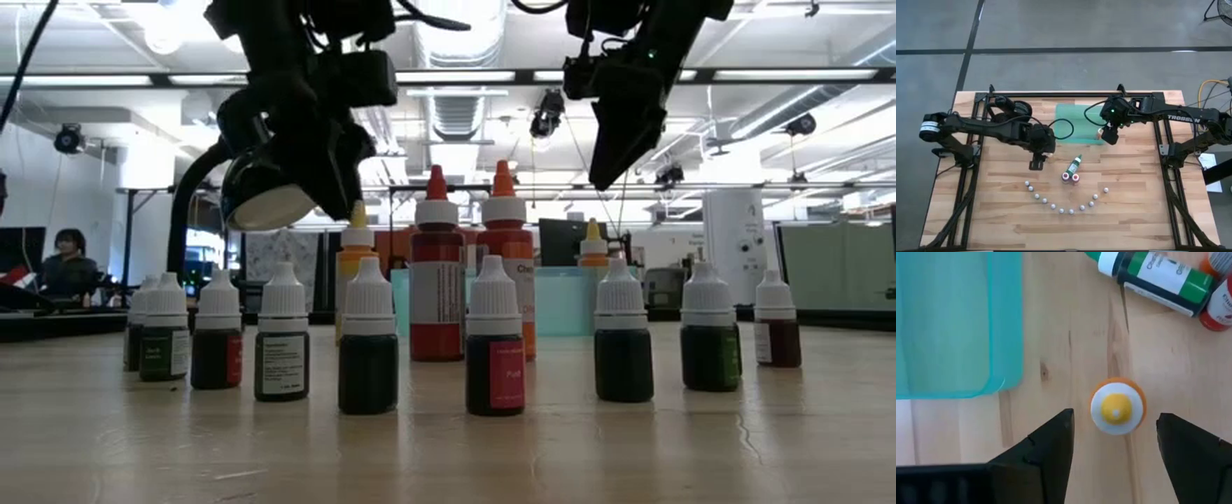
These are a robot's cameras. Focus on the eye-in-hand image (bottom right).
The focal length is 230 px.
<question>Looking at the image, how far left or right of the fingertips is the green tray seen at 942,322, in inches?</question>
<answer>left by 6.7 inches</answer>
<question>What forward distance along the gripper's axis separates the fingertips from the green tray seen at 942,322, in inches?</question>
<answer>5.5 inches</answer>
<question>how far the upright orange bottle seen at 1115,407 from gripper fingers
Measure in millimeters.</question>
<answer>6 millimeters</answer>
